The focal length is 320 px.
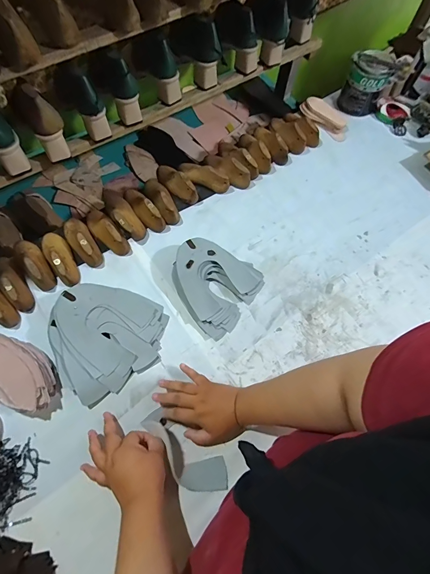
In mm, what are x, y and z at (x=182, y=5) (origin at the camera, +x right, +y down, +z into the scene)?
(-66, -567, 641)

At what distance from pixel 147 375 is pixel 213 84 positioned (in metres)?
0.72

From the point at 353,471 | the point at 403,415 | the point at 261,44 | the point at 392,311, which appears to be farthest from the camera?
the point at 261,44

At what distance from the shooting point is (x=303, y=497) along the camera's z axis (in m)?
0.24

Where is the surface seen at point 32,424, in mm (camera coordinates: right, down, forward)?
(-329, 247, 571)

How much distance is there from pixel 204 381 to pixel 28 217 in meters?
0.69

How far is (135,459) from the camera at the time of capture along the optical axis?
1.637ft

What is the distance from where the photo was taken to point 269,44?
32.62 inches

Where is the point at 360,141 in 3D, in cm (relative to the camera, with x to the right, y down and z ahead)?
(41.1, -41.2, 89.8)

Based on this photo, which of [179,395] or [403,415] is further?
[179,395]

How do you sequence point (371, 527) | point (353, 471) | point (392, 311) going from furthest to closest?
1. point (392, 311)
2. point (353, 471)
3. point (371, 527)

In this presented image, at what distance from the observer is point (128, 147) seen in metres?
1.05

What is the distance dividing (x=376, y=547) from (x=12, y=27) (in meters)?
0.73

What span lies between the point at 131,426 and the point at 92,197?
68.2 cm

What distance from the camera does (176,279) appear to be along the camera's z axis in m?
0.68

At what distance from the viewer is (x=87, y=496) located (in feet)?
1.76

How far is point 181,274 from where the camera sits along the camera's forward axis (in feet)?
2.17

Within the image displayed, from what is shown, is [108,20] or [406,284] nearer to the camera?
[108,20]

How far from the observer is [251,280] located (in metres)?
0.70

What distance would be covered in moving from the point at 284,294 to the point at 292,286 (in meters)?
0.03

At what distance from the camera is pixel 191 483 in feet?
1.76

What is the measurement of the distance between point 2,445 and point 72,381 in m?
0.15
